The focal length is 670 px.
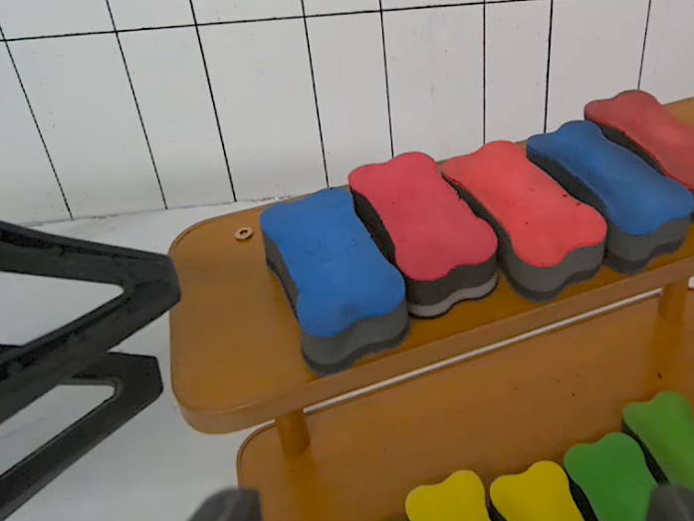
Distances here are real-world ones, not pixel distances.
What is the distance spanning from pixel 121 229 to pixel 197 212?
0.186 feet

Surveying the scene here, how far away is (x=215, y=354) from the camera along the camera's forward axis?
0.831 ft

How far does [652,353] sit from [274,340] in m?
0.255

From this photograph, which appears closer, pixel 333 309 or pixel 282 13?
pixel 333 309

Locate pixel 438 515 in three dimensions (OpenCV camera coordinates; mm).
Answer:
(45, 106, 325)

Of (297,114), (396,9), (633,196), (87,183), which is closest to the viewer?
(633,196)

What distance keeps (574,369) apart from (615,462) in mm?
78

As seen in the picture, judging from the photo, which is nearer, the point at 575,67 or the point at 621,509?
the point at 621,509

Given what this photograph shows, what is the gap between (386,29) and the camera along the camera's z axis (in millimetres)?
494

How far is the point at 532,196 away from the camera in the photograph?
10.22 inches

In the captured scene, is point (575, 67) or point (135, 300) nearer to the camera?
point (135, 300)

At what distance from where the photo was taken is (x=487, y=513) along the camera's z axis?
320 millimetres

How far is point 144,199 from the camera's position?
0.595 meters

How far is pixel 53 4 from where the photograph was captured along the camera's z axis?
493mm

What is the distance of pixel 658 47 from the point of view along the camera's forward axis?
1.580 feet

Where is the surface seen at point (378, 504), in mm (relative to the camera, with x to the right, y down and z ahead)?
(19, 111, 359)

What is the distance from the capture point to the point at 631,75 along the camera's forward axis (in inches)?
19.65

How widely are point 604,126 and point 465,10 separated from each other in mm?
227

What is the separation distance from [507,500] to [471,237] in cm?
13.7

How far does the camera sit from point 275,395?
0.779 feet

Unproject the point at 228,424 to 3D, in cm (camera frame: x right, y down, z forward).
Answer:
(-3.6, 4.8, 23.9)

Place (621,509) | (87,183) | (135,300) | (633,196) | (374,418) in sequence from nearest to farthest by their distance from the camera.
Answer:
(135,300) < (633,196) < (621,509) < (374,418) < (87,183)

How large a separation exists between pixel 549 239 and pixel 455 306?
1.65 inches
